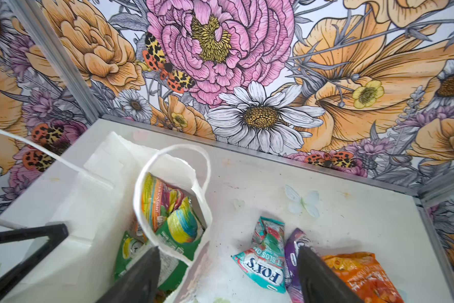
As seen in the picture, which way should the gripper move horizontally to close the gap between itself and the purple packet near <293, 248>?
right
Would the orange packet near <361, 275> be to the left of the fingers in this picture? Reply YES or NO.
NO.
